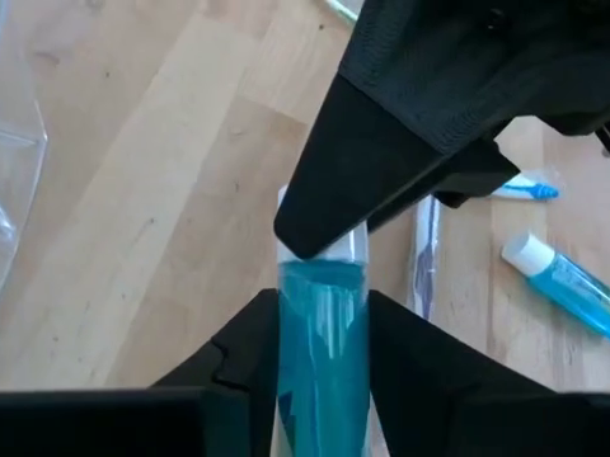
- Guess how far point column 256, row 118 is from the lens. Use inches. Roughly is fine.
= 10
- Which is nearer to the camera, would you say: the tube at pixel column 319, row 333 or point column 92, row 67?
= tube at pixel column 319, row 333
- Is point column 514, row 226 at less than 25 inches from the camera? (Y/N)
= Y
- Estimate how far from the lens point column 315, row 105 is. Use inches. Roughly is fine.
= 11
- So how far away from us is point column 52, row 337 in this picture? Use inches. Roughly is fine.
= 6
